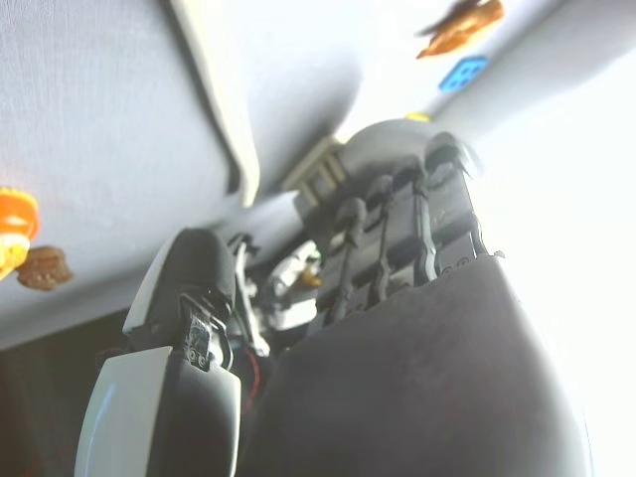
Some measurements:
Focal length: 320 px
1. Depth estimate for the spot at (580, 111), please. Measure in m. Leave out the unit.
0.367
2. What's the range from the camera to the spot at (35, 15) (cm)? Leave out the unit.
13.2
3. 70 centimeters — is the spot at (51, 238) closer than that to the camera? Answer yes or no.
Yes
